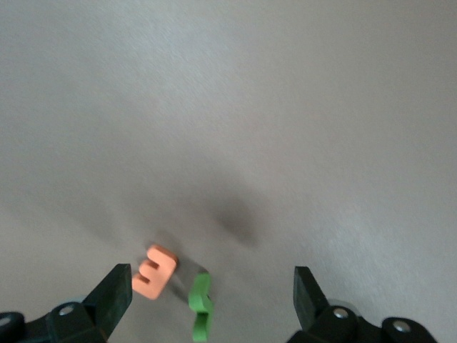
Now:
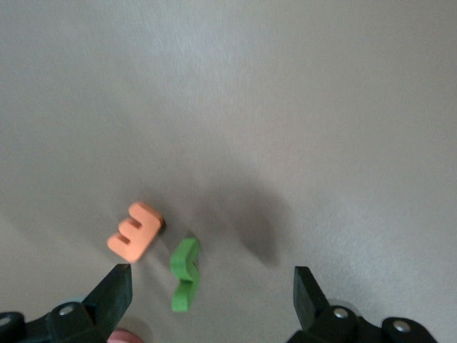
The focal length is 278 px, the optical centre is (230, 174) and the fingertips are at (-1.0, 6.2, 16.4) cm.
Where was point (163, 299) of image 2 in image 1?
[183, 332]
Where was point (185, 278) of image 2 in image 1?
[201, 310]
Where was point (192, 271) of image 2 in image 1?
[207, 303]
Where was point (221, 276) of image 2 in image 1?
[233, 304]
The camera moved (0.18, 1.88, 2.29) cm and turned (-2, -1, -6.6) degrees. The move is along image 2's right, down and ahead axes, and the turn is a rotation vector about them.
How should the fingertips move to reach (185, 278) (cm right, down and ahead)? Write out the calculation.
Match in image 1: (201, 310)
Lens distortion: small, but the shift is too small to rely on once the turn is undone
Estimated depth ≈ 14.9 cm
Right of the camera = (x − centre x) × depth / focal length = (185 − 230) × 14.9 / 278 = -2.4 cm
Down from the camera = (y − centre y) × depth / focal length = (278 − 174) × 14.9 / 278 = 5.6 cm
Offset = (right, down, depth) − fingertips = (-2.4, 5.6, 14.9) − (-1.0, 6.2, 16.4) = (-1.4, -0.6, -1.5) cm
Between the fingers? yes
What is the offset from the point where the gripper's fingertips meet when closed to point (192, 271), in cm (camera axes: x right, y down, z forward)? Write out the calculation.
Match in image 1: (207, 303)
Lens distortion: small, but the shift is too small to rely on once the turn is undone
Estimated depth ≈ 15.1 cm
Right of the camera = (x − centre x) × depth / focal length = (192 − 230) × 15.1 / 278 = -2.1 cm
Down from the camera = (y − centre y) × depth / focal length = (271 − 174) × 15.1 / 278 = 5.3 cm
Offset = (right, down, depth) − fingertips = (-2.1, 5.3, 15.1) − (-1.0, 6.2, 16.4) = (-1.1, -0.9, -1.3) cm
Between the fingers? maybe
